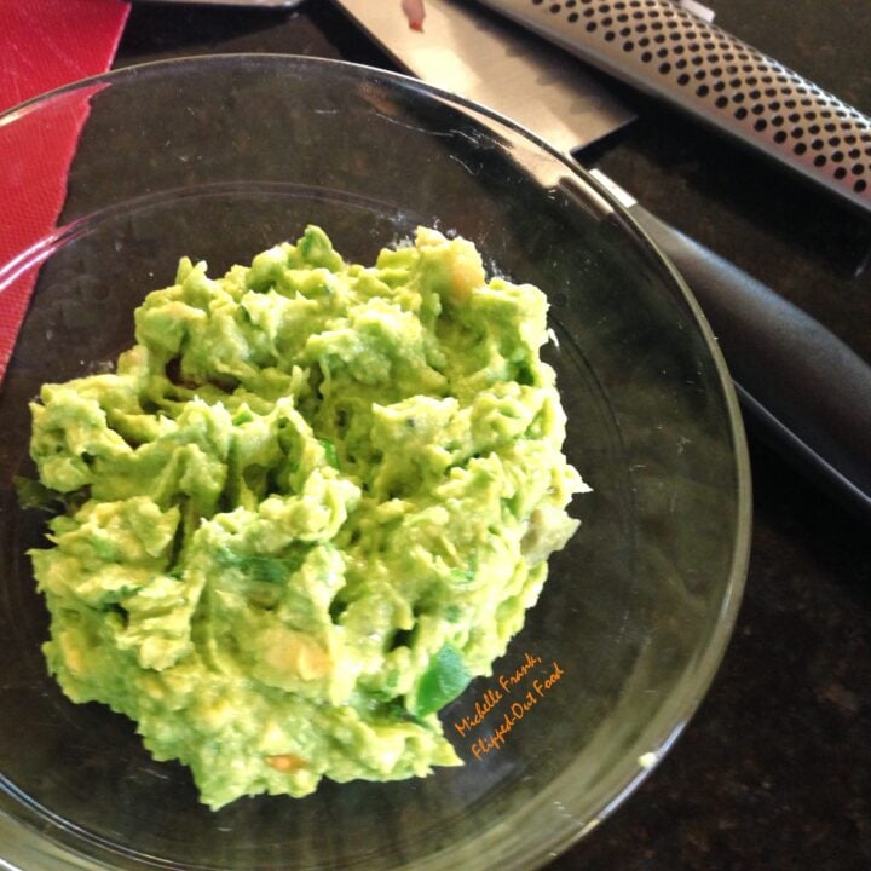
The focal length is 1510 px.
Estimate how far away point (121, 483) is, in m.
0.336
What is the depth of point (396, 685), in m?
0.321
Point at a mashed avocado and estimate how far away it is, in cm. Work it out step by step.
Pixel: (303, 512)
Edges: (143, 734), (482, 270)
Apparent span = sqrt((482 - 143)**2 + (734 - 270)**2) = 575 px
True span ~ 12.5 cm
Distance = focal length * true span / apparent span = 1510 * 12.5 / 575 = 32.8 cm
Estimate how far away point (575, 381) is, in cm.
39.4
